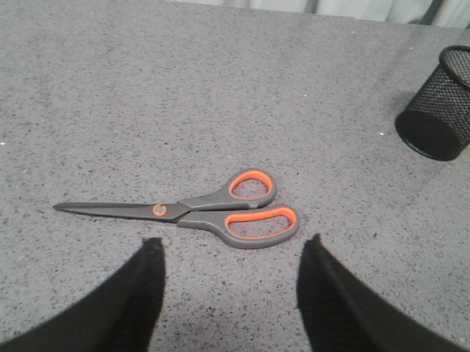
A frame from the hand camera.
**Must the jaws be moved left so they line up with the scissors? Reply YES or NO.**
YES.

